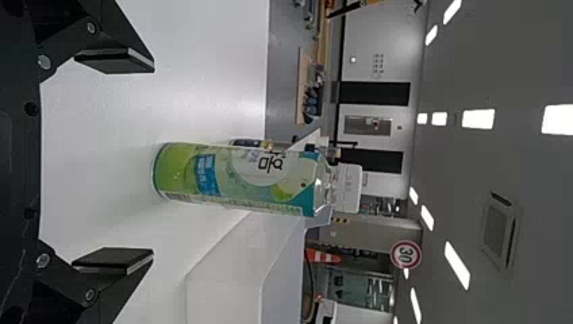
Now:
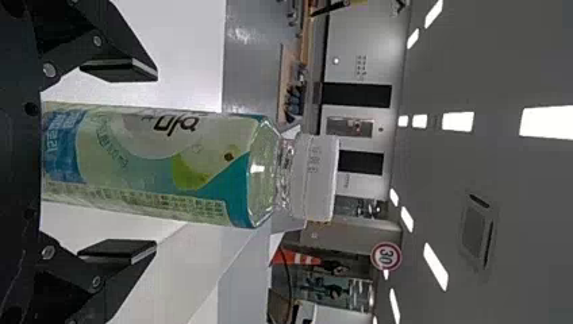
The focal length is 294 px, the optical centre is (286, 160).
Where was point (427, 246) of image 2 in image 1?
[448, 245]
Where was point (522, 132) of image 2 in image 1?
[543, 130]
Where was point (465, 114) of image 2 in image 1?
[486, 111]
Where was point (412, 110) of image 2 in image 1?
[432, 107]
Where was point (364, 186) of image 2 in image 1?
[383, 185]
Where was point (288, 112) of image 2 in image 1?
[306, 113]
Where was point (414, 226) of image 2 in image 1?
[434, 224]
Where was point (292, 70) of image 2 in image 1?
[310, 72]
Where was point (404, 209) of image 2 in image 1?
[424, 208]
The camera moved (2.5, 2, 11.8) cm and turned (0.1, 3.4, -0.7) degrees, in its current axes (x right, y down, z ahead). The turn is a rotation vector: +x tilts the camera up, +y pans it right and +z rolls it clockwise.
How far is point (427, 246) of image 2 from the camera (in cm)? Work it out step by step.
In image 1: (448, 245)
Lens distortion: small
With the camera's turn undone = (448, 245) rotated by (-0.1, -3.4, 0.7) degrees = (425, 245)
Shift in x = 425 - 427 = -2 px, too small to triangulate
Depth ~ 554.9 cm
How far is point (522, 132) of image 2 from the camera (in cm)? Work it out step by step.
In image 1: (543, 130)
Lens distortion: small
With the camera's turn undone = (543, 130) rotated by (-0.1, -3.4, 0.7) degrees = (514, 135)
Shift in x = 514 - 522 = -8 px, too small to triangulate
Depth ~ 291.9 cm
